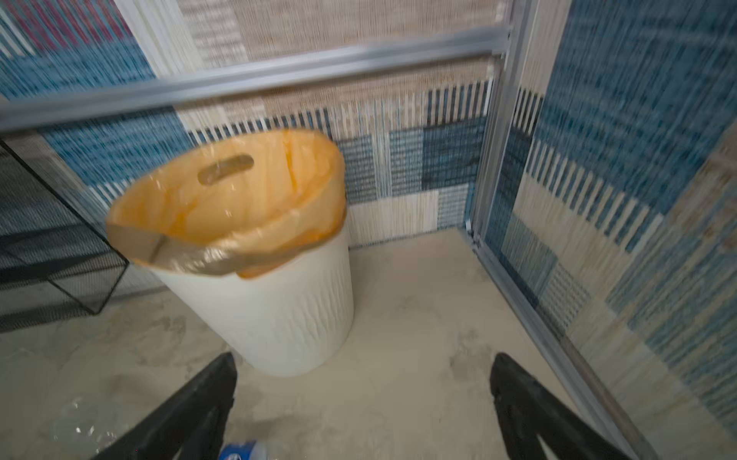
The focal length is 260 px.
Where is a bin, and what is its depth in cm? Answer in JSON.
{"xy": [271, 311], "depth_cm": 30.3}
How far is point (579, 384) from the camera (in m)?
0.415
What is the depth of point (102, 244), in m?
0.530
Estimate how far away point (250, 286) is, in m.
0.267
